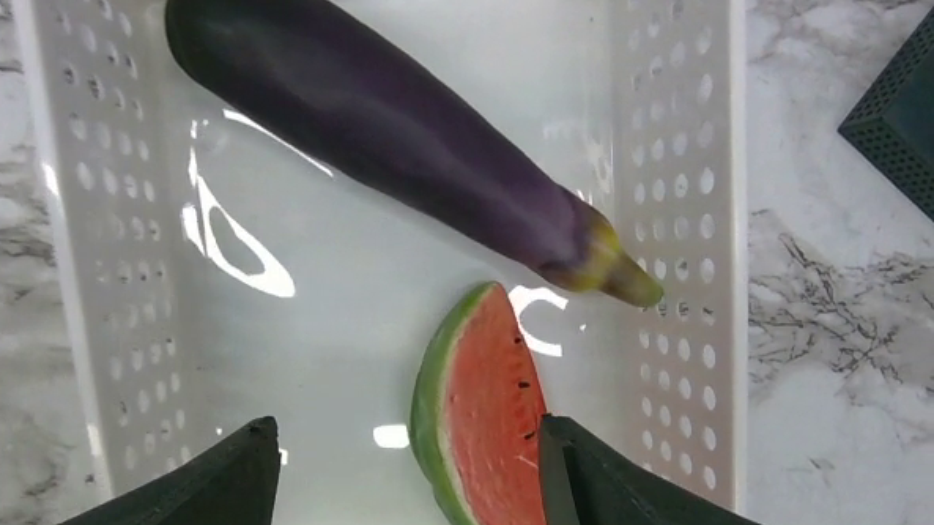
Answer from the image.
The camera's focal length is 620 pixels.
- Would the white perforated basket located at (101, 284) be on the right or left hand side of a person looking over the camera's shoulder?
- Left.
- Splitting the image down the middle, would the right piece hold less or more of the white perforated basket located at (101, 284) than the left piece?
- Less.
